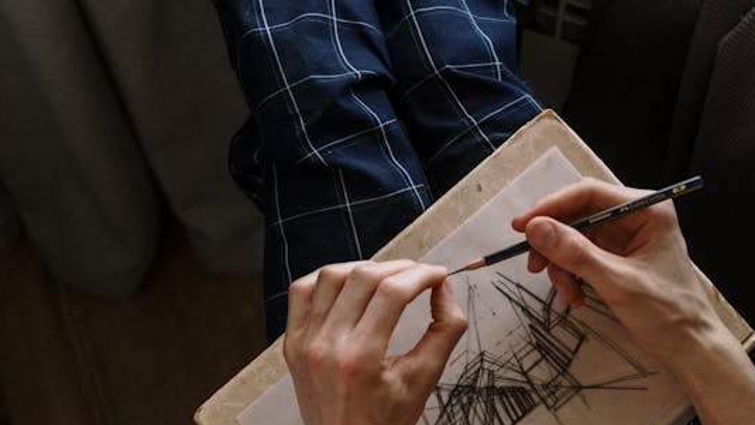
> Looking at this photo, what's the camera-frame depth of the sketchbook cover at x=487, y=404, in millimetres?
Approximately 807 millimetres.
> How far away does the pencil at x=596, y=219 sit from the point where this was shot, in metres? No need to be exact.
Approximately 0.76 metres.
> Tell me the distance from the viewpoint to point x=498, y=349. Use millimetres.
Approximately 811 millimetres.
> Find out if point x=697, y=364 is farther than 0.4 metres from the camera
Yep.
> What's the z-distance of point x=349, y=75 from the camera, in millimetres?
Approximately 833 millimetres.
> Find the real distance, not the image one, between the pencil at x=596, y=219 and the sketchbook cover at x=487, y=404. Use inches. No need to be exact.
Approximately 6 inches.
